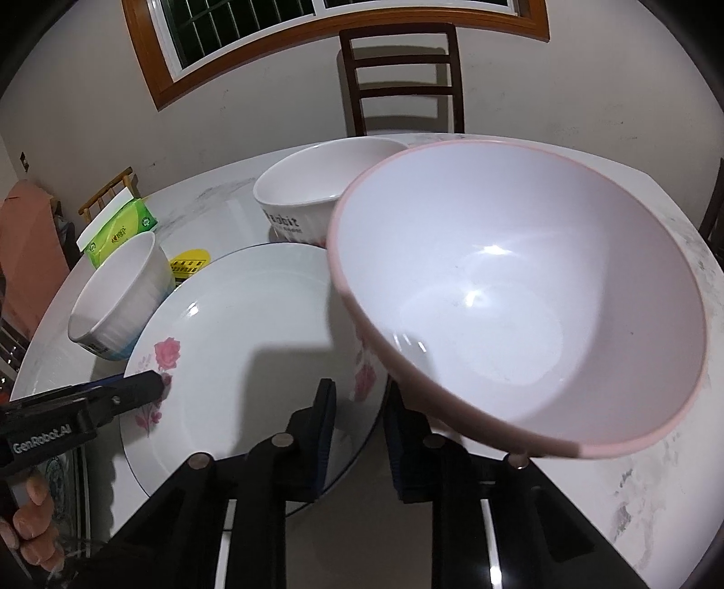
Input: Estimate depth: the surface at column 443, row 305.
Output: 138 mm
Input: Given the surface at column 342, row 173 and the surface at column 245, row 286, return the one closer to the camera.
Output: the surface at column 245, row 286
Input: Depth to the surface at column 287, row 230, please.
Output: 164 mm
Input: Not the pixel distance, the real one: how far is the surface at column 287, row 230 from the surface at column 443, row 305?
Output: 103 mm
